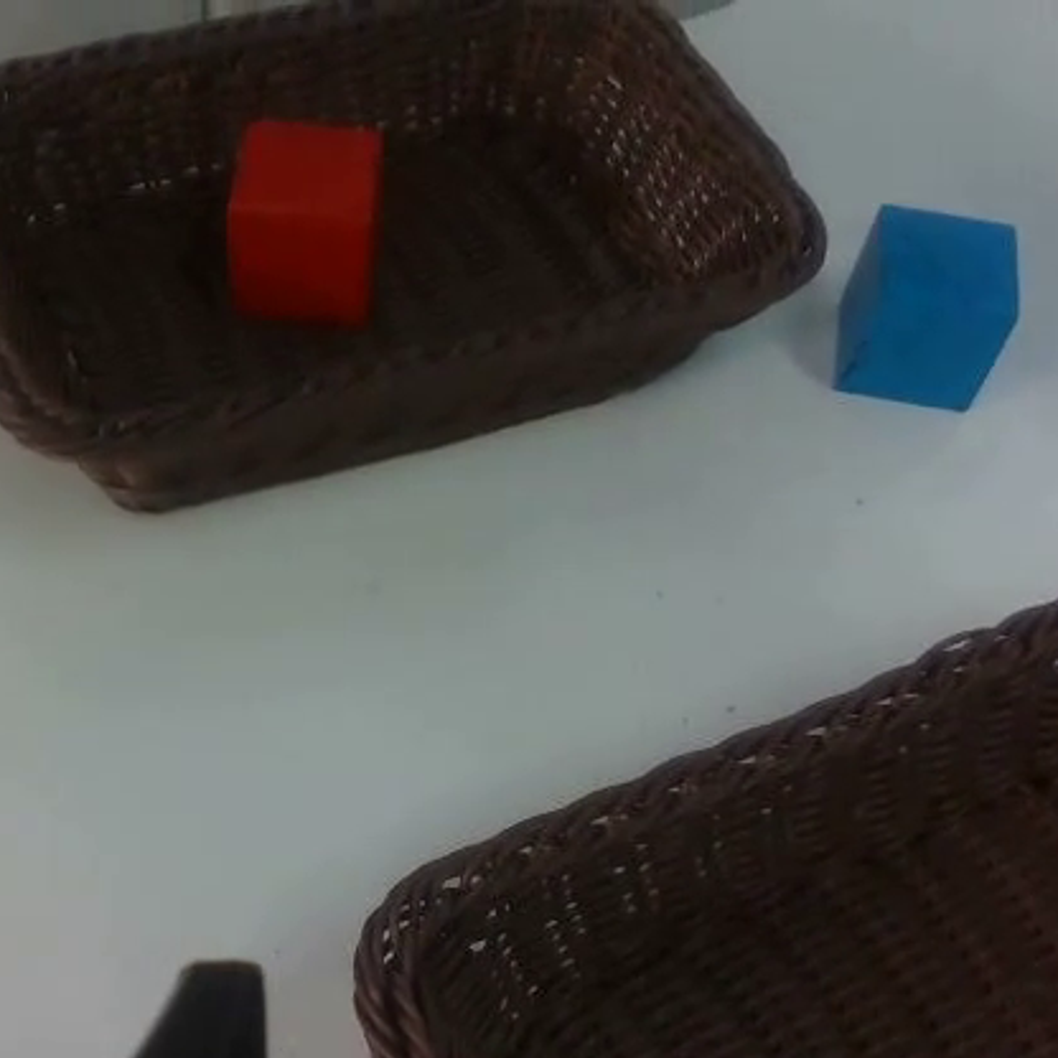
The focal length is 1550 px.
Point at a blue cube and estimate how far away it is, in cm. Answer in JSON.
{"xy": [932, 298], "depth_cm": 55.0}
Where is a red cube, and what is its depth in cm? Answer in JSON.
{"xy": [306, 192], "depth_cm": 54.4}
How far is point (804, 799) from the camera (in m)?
0.442
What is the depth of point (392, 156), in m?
0.636
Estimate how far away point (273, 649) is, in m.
0.522
